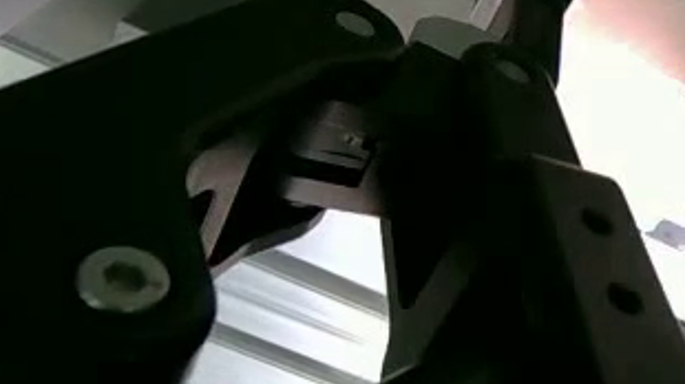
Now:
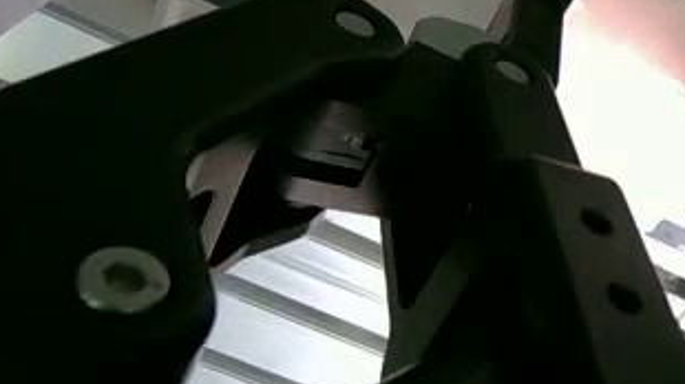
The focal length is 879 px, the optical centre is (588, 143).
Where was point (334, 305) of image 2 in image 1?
[317, 351]
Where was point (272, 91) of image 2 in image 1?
on the gripper
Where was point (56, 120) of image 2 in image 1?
on the gripper
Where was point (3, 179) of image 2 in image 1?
on the gripper
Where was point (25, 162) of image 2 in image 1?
on the gripper
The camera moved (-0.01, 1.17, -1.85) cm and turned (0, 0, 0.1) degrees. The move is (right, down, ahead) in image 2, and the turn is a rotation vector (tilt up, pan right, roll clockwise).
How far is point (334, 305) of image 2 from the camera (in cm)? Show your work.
In image 1: (317, 351)
Lens distortion: small
Corrected for the turn = (317, 351) rotated by (0, 0, -0.1) degrees = (317, 351)
Disparity in y = 351 - 305 = 46 px
Pixels from centre = 351 - 143 = 208 px
Depth = (focal length · move down - pixels from centre · move ahead) / disparity = (879 · 1.17 - 208 · (-1.85)) / 46 = (1028.43 - (-384.8)) / 46 = 1413.23 / 46 = 30.7 cm
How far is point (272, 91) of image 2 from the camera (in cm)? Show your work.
In image 1: it moves with the camera, so can't triangulate
Estimated depth ≈ 9.2 cm
